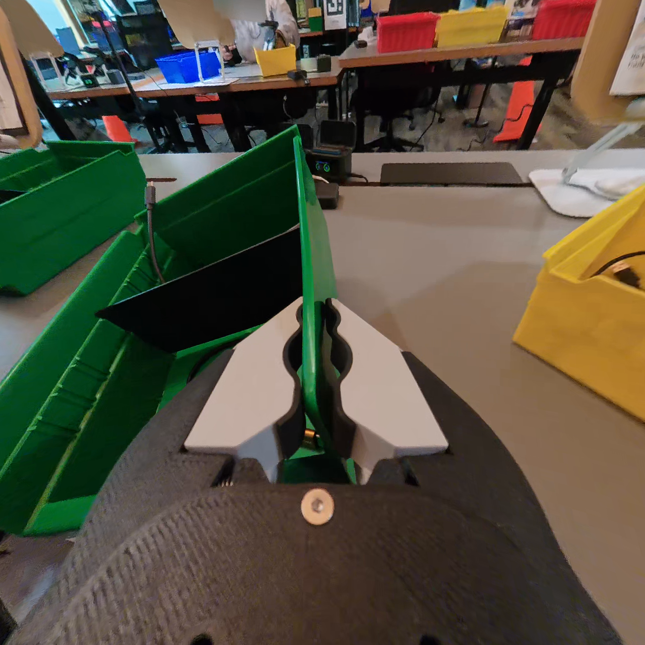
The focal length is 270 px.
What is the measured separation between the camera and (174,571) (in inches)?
1.67

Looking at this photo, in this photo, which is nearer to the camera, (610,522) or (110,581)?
(110,581)

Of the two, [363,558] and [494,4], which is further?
[494,4]

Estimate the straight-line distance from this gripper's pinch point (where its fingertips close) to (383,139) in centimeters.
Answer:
261.2

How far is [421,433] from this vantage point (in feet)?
0.221

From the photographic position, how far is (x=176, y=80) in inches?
63.61

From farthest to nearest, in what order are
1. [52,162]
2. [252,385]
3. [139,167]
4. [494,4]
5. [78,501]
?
[494,4], [52,162], [139,167], [78,501], [252,385]

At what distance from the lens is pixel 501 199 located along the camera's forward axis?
18.05 inches

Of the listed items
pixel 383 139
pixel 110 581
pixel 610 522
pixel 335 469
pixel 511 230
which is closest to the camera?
pixel 110 581

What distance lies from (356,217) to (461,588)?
1.536 ft

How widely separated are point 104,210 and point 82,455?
1.343ft

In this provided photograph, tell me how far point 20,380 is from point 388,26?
1.843 meters

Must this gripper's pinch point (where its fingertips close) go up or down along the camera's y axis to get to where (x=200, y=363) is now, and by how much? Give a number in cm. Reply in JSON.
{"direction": "down", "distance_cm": 5.4}

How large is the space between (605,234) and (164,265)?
1.494ft

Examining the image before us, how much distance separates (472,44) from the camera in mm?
1259

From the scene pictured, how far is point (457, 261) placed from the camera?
364mm

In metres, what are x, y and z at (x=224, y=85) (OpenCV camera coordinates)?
(-0.521, -1.259, 1.436)

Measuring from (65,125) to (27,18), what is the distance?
1.286 meters

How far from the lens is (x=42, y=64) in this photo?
1.814 metres

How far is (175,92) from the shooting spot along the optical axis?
1501mm

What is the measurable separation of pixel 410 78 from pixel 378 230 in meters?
1.578

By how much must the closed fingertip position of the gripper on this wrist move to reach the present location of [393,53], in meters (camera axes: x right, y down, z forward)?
(0.336, -1.265, 1.134)

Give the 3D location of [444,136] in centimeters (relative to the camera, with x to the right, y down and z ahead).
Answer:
(122.5, -187.0, 272.2)

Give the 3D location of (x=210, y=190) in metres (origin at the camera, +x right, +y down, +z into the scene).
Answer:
(-0.120, -0.142, 0.291)

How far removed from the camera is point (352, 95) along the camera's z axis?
67.87 inches

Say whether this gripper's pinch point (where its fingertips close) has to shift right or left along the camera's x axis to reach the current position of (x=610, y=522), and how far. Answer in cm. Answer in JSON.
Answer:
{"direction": "right", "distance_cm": 19.3}

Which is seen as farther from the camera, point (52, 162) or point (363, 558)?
point (52, 162)
